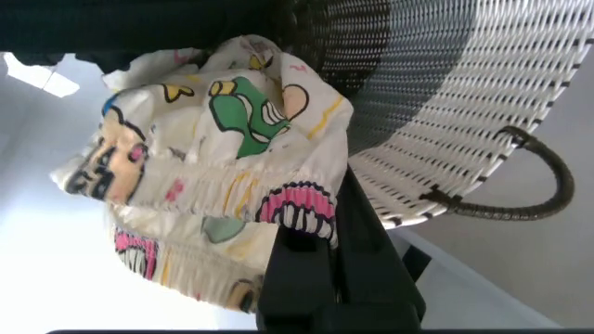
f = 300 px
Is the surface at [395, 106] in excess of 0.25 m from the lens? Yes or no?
yes
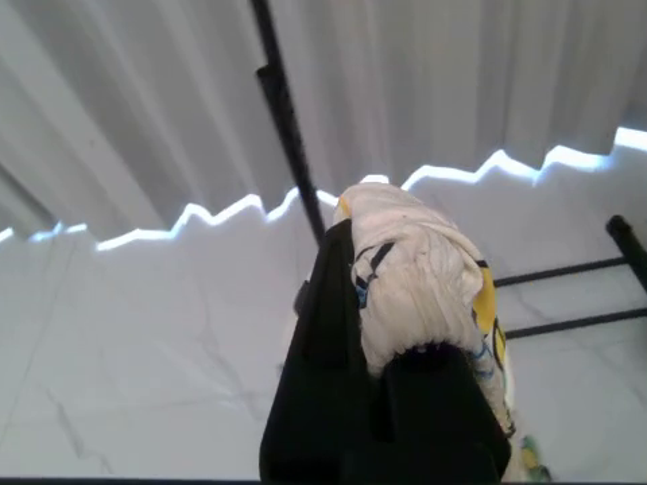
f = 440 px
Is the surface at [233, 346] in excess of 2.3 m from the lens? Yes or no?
no
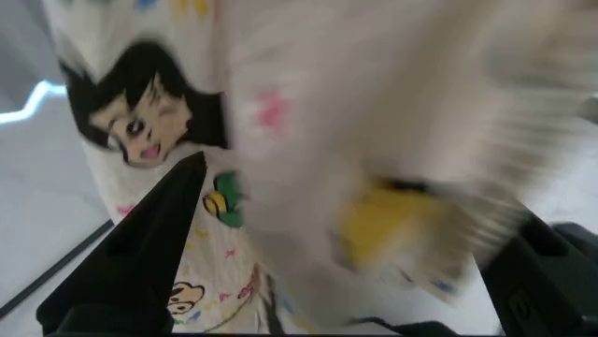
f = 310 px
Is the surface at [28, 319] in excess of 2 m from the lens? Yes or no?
no
